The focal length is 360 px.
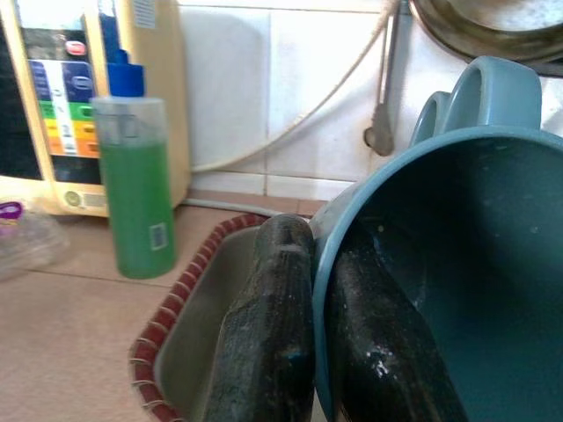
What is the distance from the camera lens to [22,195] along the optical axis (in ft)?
1.391

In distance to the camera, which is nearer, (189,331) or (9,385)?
(9,385)

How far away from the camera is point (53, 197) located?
0.417 meters

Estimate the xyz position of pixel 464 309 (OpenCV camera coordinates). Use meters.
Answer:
(0.071, 0.040, 0.138)

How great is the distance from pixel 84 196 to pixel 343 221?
1.380ft

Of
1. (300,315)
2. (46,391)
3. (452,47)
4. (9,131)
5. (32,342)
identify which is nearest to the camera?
(300,315)

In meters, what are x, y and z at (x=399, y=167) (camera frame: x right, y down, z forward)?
(0.025, -0.009, 0.074)

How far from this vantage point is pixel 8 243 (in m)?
0.345

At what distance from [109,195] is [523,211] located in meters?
0.318

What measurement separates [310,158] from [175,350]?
13.86 inches

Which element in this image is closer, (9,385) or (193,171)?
(9,385)

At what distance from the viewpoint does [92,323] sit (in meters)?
0.293

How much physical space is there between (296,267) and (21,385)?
0.268 metres

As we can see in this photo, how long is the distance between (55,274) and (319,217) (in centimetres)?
35.7

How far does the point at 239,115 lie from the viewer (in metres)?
0.541

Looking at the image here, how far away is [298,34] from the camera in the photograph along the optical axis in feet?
1.625

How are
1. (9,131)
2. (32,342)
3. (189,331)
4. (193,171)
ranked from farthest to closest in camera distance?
(193,171)
(9,131)
(189,331)
(32,342)

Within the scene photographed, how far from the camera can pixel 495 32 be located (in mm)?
411

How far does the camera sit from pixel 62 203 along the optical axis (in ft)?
1.374

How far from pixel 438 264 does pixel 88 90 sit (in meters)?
0.375

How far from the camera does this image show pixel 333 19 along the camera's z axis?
1.587 ft

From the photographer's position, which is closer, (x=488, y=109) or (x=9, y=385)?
(x=488, y=109)

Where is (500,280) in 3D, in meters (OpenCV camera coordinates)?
(0.080, 0.026, 0.127)
